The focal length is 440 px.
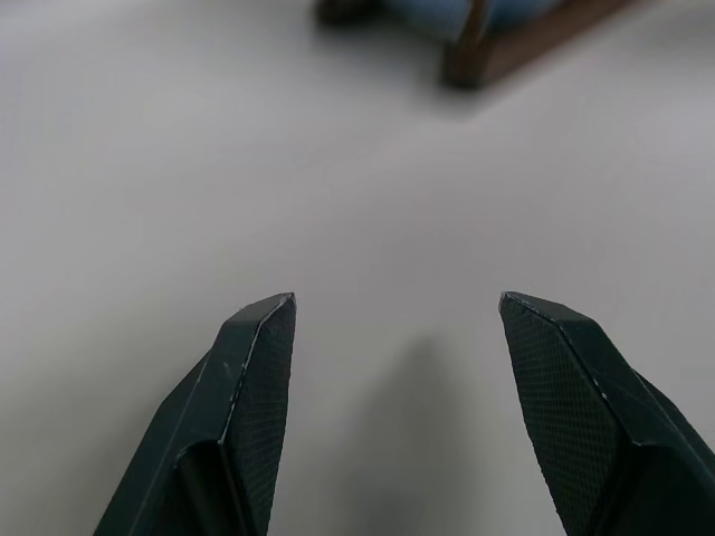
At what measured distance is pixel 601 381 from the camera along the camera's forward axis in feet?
0.210

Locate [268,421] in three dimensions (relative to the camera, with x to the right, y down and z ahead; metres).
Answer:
(-0.015, 0.026, 0.076)

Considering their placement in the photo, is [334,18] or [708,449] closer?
[708,449]

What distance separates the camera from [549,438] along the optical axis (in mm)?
77

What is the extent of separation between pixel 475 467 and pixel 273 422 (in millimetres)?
44

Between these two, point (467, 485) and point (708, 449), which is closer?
point (708, 449)

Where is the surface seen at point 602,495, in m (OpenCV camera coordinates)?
(0.035, 0.032, 0.062)

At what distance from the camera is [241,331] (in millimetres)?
75

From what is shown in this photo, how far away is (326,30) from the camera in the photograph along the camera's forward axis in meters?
0.228

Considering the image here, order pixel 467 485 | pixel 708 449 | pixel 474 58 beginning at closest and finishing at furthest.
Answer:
pixel 708 449 < pixel 467 485 < pixel 474 58

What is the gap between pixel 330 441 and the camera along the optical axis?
9.7 cm

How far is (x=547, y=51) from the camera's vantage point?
8.35 inches

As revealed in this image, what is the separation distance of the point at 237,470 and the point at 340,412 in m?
0.044

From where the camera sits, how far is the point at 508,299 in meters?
0.101

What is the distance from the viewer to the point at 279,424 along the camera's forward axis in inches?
3.30

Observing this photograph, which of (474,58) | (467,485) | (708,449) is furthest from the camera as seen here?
(474,58)

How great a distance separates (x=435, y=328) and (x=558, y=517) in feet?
0.164

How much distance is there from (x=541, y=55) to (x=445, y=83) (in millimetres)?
53

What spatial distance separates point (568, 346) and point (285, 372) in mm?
56

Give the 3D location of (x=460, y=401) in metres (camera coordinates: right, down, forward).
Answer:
(0.024, 0.031, 0.103)

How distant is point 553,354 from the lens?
0.075 meters
